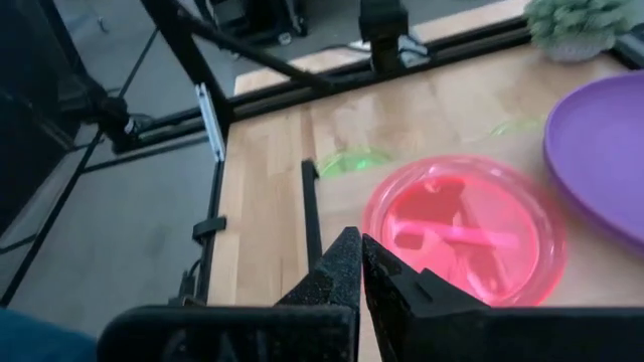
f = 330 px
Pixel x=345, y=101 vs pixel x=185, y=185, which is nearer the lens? Pixel x=345, y=101, it seems.
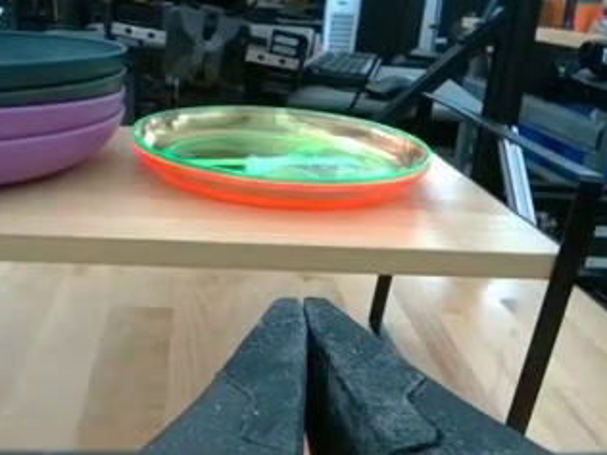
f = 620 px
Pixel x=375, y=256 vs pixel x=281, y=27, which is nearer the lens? Pixel x=375, y=256, it seems.
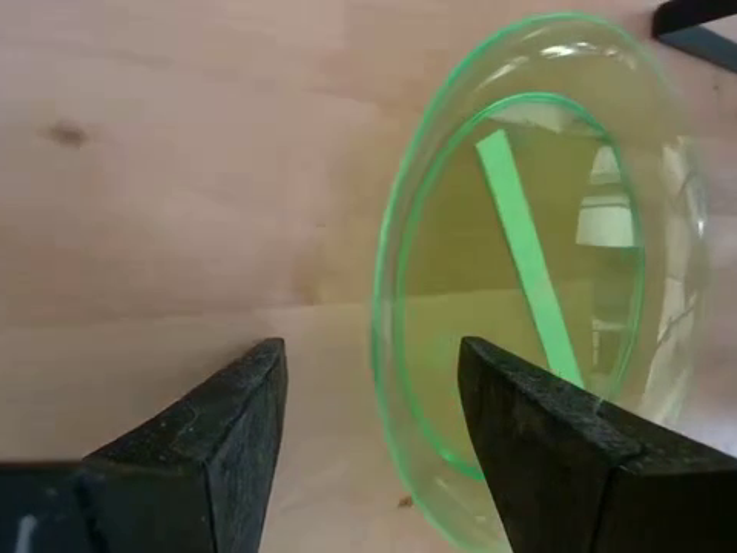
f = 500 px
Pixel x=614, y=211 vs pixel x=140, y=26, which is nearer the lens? Pixel x=140, y=26, it seems.
